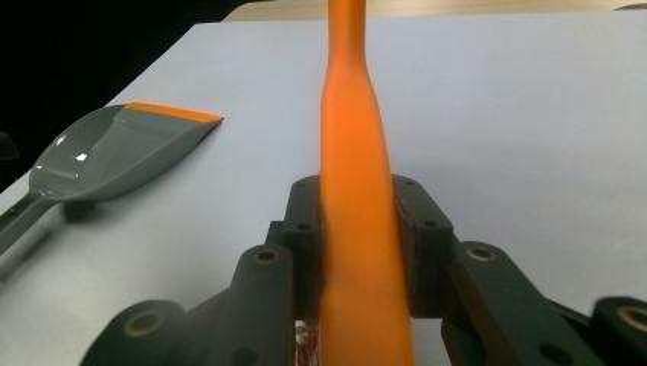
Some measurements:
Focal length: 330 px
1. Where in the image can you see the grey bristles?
No grey bristles in view, so I can't say.
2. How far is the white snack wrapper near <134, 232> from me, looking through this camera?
I can't find the white snack wrapper in this picture.
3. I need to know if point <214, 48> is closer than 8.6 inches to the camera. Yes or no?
no
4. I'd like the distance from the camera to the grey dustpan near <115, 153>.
14.1 inches
